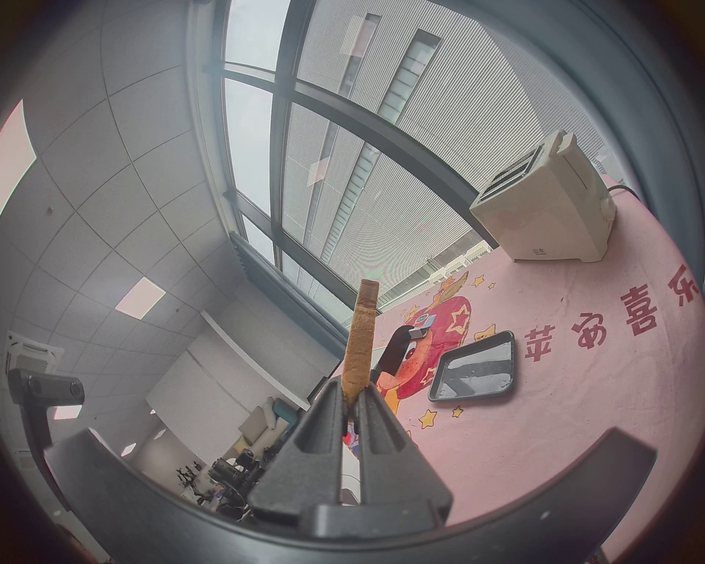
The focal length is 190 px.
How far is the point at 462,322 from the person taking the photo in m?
0.386

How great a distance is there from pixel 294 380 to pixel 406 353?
3.935 metres

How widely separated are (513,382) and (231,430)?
196.50 inches

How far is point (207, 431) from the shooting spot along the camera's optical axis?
2.762 m

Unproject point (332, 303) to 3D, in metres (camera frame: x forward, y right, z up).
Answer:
(2.708, -0.286, -0.307)

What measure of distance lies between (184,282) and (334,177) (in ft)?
9.114

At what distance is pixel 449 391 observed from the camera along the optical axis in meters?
0.272

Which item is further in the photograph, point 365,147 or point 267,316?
point 267,316

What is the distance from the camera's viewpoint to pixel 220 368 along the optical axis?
3391 mm

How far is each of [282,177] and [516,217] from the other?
149.2 cm

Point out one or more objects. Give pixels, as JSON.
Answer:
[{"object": "toaster", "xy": [547, 202]}, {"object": "bread", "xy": [361, 339]}]

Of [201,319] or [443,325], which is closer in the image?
[443,325]

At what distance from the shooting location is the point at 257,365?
3.247 metres

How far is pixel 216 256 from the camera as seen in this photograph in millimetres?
2597

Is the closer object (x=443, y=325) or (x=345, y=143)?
(x=443, y=325)

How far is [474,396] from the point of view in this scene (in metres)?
0.213

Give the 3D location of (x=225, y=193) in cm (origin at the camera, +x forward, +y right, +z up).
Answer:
(195.0, -157.6, 108.9)

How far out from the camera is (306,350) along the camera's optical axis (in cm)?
395.2
